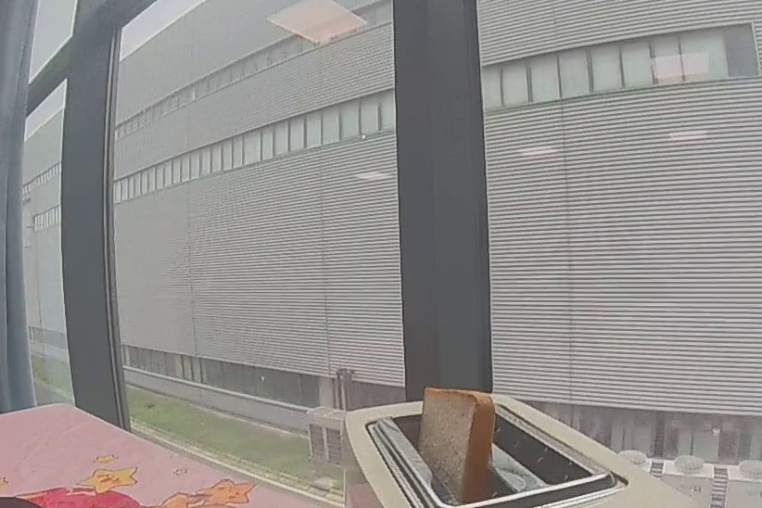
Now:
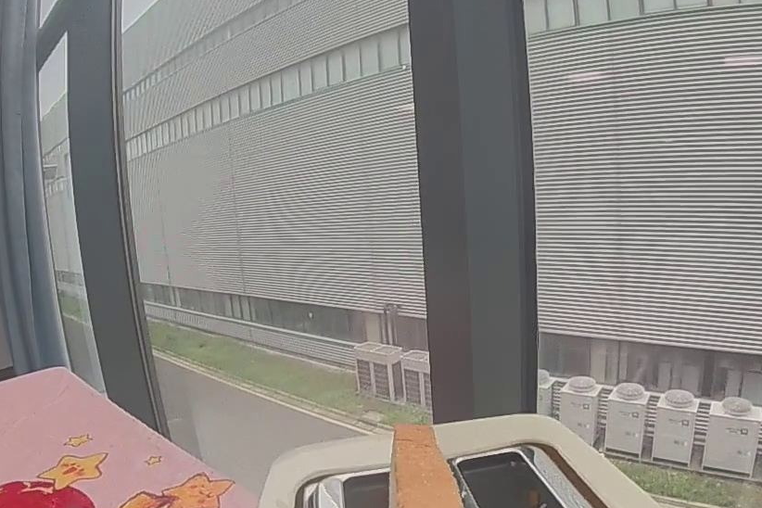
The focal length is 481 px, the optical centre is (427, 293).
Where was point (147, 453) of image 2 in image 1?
[174, 467]
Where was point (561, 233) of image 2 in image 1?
[512, 300]
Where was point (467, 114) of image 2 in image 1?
[440, 203]
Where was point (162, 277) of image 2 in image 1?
[145, 329]
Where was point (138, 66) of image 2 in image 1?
[134, 131]
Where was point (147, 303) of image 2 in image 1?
[127, 354]
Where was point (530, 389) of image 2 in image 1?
hidden
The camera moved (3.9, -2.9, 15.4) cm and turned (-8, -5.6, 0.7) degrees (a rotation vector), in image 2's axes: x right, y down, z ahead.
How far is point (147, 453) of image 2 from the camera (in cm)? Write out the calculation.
In image 1: (174, 467)
Lens distortion: too large to triangulate
Estimated depth: about 47.4 cm
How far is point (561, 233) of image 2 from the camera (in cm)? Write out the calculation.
In image 1: (512, 300)
Lens distortion: small
With the camera's turn undone = (512, 300) rotated by (8, 5.6, -0.7) degrees = (562, 230)
Disparity in y = 230 - 233 = -3 px, too small to triangulate
Estimated depth: about 57.6 cm
